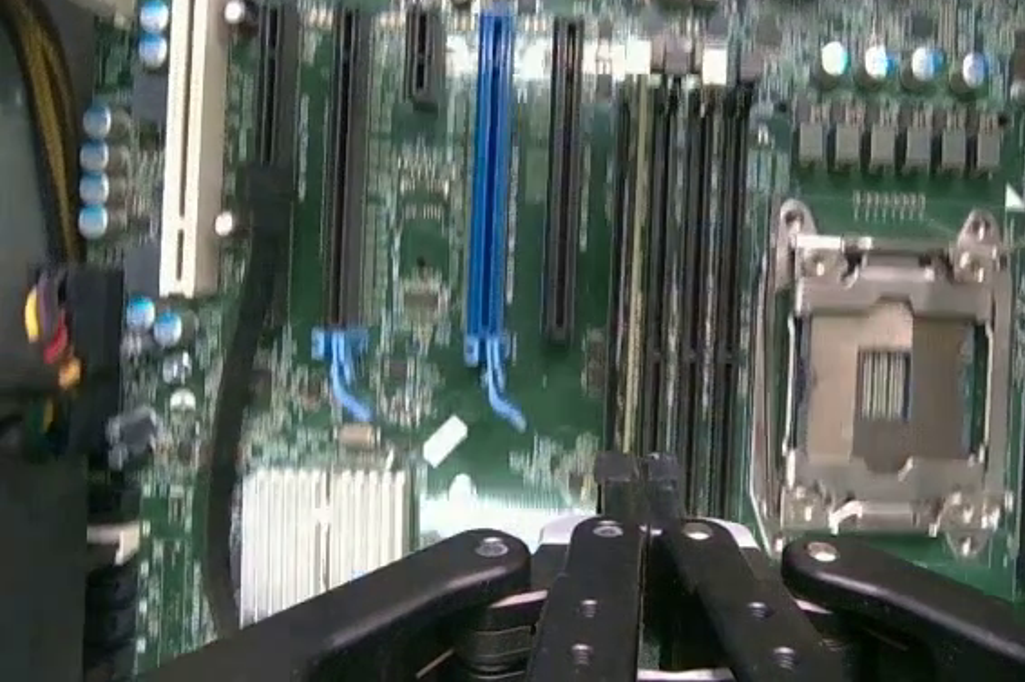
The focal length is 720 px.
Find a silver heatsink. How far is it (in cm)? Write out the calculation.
Pixel: (319, 527)
Opposite edges: (241, 546), (408, 546)
Apparent size = 408 − 241 = 167 px
Physical size ≈ 4.6 cm
Depth = focal length × physical size ÷ apparent size = 720 × 4.6 ÷ 167 = 19.8 cm
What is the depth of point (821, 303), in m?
0.20
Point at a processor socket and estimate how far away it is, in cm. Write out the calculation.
Pixel: (882, 348)
Opposite edges: (878, 531), (895, 242)
Apparent size = √((895 − 878)² + (531 − 242)²) = 289 px
Physical size ≈ 8.3 cm
Depth = focal length × physical size ÷ apparent size = 720 × 8.3 ÷ 289 = 20.7 cm
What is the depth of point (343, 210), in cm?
19.8
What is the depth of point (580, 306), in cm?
20.6
